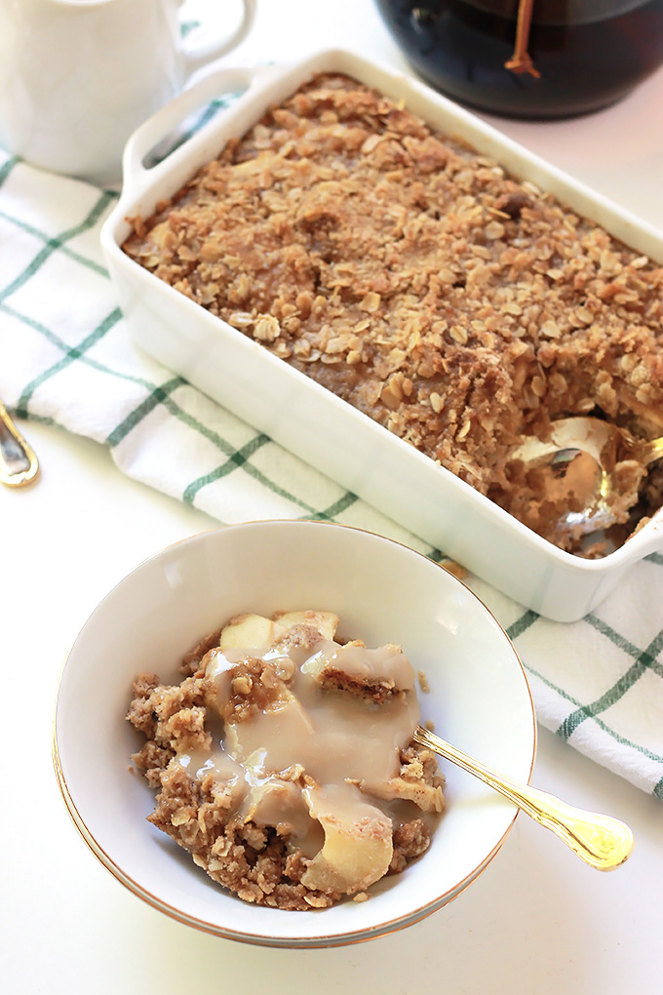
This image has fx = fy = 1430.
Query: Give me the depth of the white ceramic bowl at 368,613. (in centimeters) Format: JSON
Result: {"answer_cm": 46.2}
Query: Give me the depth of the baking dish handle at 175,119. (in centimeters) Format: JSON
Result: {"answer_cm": 54.1}
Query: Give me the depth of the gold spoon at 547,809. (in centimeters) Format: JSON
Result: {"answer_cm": 39.8}
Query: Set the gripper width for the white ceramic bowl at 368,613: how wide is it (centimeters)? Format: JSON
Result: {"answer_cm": 14.4}
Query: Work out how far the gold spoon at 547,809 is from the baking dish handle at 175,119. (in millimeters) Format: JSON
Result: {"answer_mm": 296}
